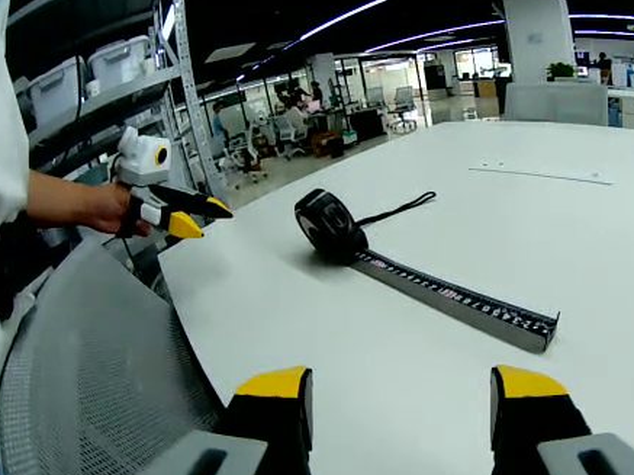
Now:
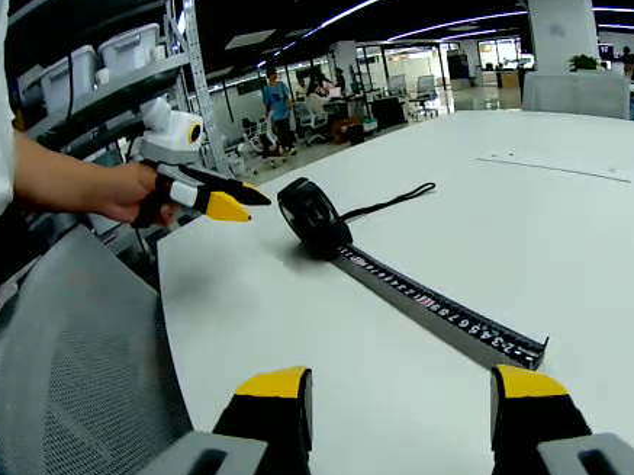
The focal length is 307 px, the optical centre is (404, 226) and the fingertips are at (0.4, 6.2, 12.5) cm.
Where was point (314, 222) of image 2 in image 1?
[334, 230]
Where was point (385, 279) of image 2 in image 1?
[407, 278]
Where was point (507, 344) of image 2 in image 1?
[525, 322]
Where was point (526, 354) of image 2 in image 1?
[542, 328]
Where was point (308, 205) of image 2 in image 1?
[328, 214]
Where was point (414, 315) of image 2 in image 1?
[442, 308]
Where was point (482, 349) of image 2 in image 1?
[505, 327]
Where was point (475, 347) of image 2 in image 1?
[498, 327]
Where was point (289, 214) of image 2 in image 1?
[308, 223]
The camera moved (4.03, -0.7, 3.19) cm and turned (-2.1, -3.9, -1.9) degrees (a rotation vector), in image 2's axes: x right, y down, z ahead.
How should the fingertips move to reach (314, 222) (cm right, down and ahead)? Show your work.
Match in image 1: (334, 230)
Lens distortion: small
Corrected for the turn = (334, 230) rotated by (2.1, 3.9, 1.9) degrees = (356, 217)
Disparity in x = 356 - 314 = 42 px
Pixels from centre = 356 - 404 = -48 px
Depth = (focal length * move right - pixels from centre * move ahead) / disparity = (307 * 4.03 - (-48) * 3.19) / 42 = (1237.21 - (-153.12)) / 42 = 1390.33 / 42 = 33.1 cm
Right of the camera ≈ -10.1 cm
Down from the camera ≈ -0.4 cm
Offset = (right, down, depth) - fingertips = (-10.1, -0.4, 33.1) - (0.4, 6.2, 12.5) = (-10.5, -6.6, 20.6) cm
Between the fingers? no
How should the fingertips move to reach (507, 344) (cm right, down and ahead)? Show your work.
Match in image 1: (525, 322)
Lens distortion: too large to triangulate
Depth ≈ 18.2 cm
Right of the camera ≈ 6.7 cm
Down from the camera ≈ 7.7 cm
Offset = (right, down, depth) - fingertips = (6.7, 7.7, 18.2) - (0.4, 6.2, 12.5) = (6.3, 1.5, 5.7) cm
Between the fingers? no
